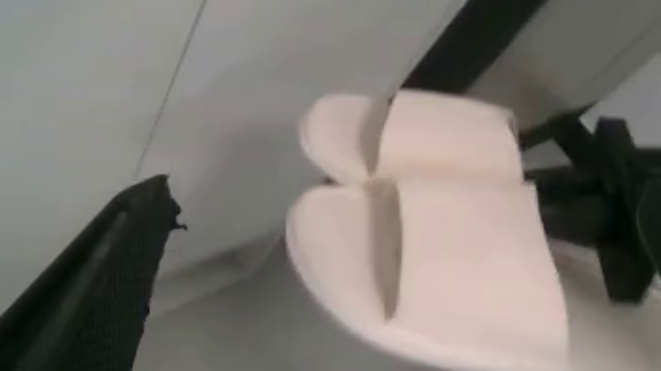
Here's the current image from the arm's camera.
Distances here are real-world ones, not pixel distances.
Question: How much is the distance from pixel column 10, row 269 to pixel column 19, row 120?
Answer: 8.8 cm

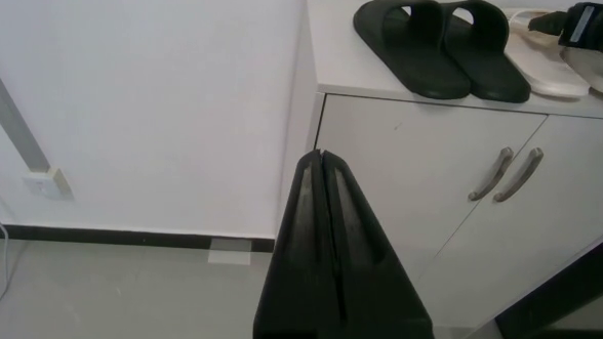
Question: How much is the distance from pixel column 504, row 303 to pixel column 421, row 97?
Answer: 51.3 cm

